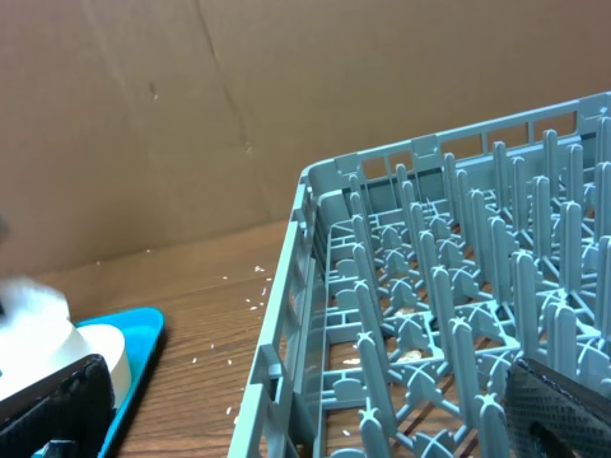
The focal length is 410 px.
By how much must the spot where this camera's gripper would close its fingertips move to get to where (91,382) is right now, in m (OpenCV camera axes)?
(-0.045, -0.002, -0.008)

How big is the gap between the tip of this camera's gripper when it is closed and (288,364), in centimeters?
16.7

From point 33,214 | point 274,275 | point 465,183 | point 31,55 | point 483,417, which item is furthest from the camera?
point 33,214

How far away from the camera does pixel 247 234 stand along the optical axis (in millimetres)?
641

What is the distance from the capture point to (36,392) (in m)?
0.073

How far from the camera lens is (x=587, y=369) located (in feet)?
0.794

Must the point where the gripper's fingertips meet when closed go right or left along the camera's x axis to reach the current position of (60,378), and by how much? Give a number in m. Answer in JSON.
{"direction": "left", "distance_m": 0.047}

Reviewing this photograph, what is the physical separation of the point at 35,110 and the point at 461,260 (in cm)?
61.0

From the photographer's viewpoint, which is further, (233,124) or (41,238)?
(41,238)

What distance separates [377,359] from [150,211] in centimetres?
52.2

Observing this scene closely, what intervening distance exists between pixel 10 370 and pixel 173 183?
14.17 inches

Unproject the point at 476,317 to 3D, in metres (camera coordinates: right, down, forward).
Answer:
(0.133, 0.069, 0.320)

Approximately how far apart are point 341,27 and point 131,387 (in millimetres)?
470

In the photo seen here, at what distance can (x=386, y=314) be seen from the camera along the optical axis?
1.192ft

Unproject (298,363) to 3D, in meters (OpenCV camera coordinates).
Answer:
(-0.005, 0.089, 0.273)

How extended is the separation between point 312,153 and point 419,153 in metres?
0.164

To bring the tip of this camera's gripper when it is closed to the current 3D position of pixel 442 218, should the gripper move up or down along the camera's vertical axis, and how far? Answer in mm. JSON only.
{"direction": "up", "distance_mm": 47}

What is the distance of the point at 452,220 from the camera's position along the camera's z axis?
1.539ft

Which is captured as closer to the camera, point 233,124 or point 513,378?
point 513,378

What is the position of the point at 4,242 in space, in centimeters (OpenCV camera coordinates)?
(-52.1, 2.3, 71.1)

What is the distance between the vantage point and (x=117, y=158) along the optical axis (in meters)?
0.621

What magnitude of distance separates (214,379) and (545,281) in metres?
0.294

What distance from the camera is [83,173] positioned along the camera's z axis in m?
0.637

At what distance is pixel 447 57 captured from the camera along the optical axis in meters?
0.526

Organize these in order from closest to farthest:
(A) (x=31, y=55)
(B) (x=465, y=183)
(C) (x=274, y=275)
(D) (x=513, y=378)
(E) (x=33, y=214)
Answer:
(D) (x=513, y=378)
(B) (x=465, y=183)
(C) (x=274, y=275)
(A) (x=31, y=55)
(E) (x=33, y=214)

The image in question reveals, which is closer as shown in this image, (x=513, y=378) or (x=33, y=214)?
(x=513, y=378)

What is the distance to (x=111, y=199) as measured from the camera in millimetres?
654
